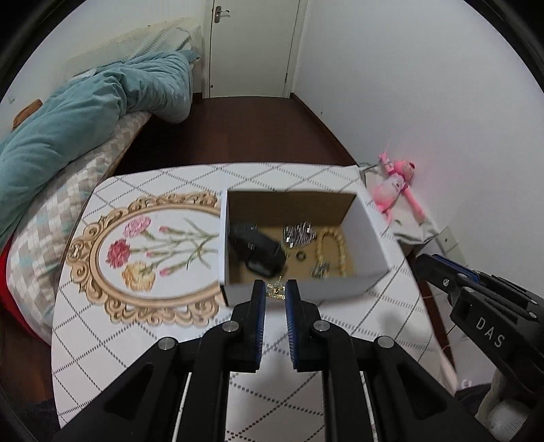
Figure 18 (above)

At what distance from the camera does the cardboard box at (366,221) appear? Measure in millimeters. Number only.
246

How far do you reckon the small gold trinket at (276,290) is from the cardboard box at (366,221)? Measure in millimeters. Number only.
169

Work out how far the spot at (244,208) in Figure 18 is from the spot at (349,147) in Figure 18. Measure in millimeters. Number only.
1166

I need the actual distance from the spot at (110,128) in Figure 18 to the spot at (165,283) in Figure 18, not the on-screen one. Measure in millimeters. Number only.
495

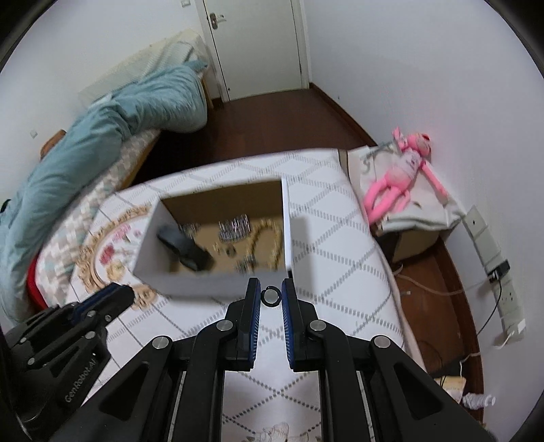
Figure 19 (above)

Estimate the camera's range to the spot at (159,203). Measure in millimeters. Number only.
261

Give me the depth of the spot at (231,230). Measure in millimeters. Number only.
292

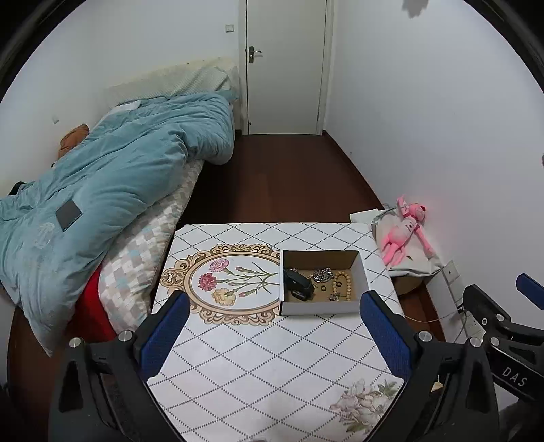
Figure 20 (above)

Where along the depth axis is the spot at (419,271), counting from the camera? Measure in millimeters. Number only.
727

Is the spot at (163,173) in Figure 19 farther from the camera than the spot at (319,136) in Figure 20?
No

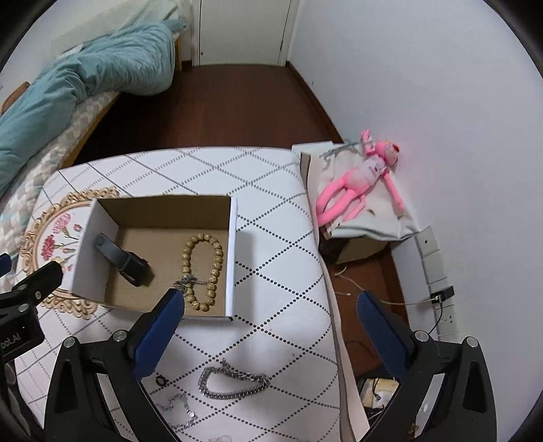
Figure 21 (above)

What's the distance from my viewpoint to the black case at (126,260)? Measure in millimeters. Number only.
185

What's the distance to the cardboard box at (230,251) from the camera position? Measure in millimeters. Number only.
183

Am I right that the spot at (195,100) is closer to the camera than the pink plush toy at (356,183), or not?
No

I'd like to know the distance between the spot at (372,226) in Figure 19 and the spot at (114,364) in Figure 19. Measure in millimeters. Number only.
678

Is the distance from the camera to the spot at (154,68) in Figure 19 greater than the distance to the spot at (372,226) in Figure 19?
Yes

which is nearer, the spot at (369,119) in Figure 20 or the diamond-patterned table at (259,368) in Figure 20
diamond-patterned table at (259,368) in Figure 20

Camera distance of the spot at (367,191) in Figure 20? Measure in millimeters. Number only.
1413

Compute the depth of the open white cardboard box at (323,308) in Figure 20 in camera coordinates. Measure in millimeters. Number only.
378

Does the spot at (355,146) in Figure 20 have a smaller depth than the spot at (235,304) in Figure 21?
No

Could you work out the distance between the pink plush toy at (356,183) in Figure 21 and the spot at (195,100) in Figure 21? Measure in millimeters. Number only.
1174

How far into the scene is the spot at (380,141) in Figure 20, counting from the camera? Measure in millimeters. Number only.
1150

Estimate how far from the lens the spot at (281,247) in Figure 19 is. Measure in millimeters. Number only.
268

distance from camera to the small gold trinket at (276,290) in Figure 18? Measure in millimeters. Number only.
134

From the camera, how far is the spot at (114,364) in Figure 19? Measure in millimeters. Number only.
191

